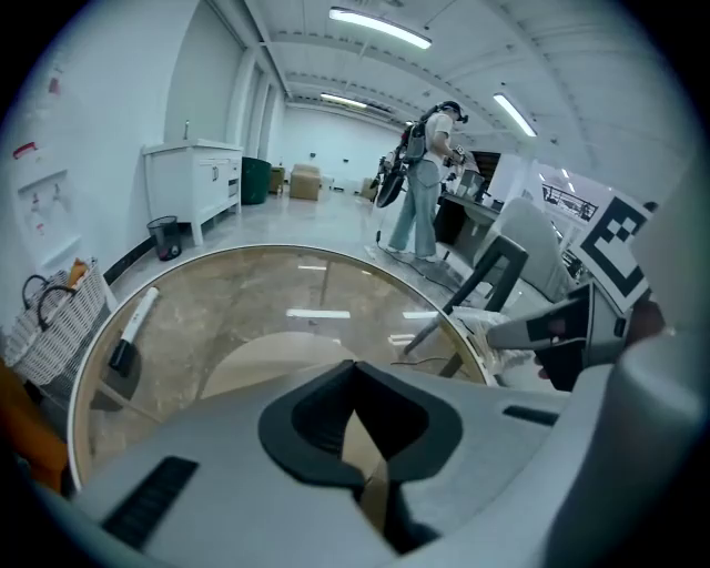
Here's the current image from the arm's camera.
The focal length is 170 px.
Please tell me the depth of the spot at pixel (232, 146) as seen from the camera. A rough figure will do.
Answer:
About 117 centimeters
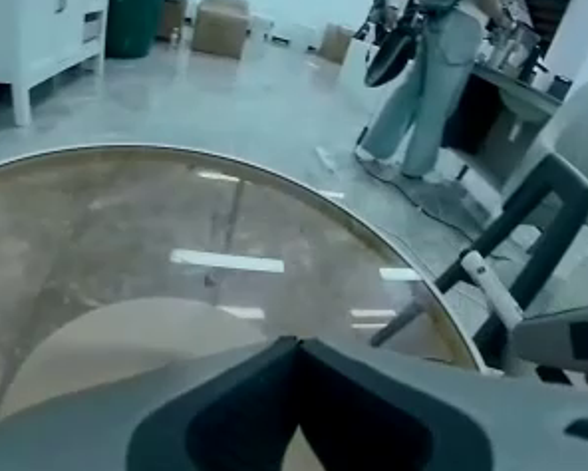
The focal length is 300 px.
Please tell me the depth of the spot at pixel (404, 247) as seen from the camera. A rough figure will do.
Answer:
About 117 centimeters
